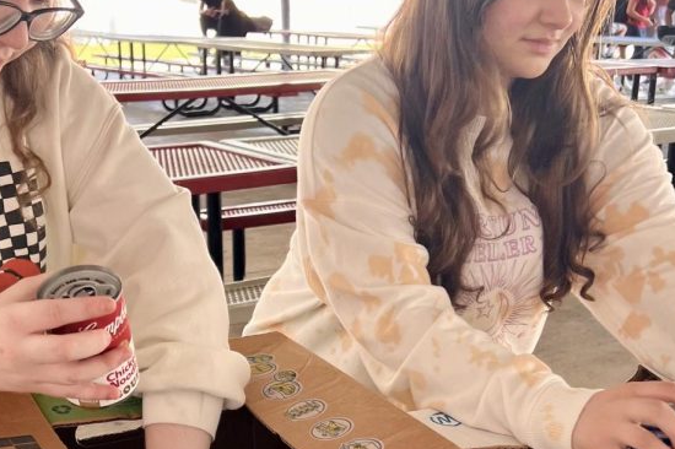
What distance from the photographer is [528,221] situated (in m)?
1.41

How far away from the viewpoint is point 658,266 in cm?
134

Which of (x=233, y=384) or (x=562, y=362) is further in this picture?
(x=562, y=362)

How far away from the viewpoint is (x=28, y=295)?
0.67 m

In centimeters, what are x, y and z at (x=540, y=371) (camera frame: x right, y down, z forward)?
(24, 17, 109)

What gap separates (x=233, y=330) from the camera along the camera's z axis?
3.00 metres

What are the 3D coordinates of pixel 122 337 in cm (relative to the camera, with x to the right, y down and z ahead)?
(-17, 9, 69)

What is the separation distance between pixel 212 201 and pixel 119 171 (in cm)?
191

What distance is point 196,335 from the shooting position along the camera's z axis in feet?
3.14

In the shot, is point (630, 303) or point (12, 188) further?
point (630, 303)

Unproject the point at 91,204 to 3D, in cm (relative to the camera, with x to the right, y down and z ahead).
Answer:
(-30, -2, 105)

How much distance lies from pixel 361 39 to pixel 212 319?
8277mm

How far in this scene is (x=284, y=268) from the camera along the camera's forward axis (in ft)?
5.06

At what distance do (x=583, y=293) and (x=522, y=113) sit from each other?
0.31m

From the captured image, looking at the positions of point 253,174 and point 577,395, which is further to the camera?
point 253,174

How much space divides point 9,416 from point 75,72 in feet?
1.44

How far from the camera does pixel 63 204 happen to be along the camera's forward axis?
3.39 ft

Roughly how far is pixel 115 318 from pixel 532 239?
2.89 feet

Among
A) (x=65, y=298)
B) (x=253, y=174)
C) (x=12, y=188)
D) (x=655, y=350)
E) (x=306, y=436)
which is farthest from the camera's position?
(x=253, y=174)

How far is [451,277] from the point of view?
1.35 m

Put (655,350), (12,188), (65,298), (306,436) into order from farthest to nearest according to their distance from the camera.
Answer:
1. (655,350)
2. (12,188)
3. (306,436)
4. (65,298)

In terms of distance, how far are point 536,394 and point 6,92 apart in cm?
70

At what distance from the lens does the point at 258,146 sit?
346 cm
